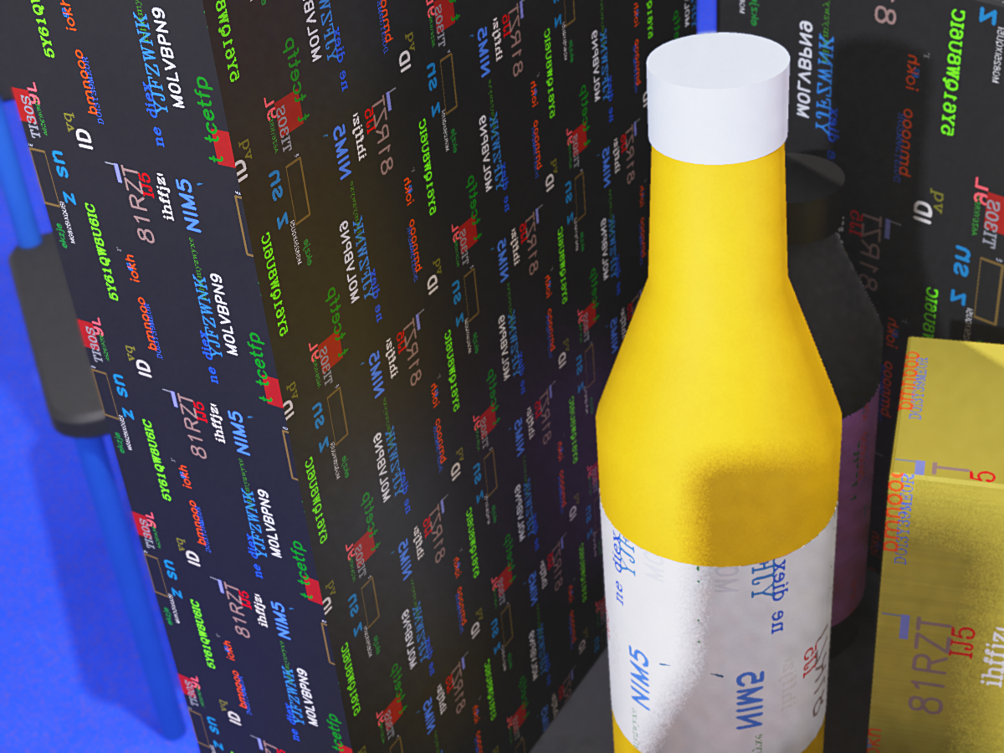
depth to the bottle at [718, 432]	34 cm
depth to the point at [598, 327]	43 cm
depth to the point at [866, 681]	48 cm
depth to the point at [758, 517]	35 cm
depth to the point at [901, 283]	45 cm
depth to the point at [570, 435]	44 cm
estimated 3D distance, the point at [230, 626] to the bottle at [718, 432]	13 cm
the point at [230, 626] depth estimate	37 cm
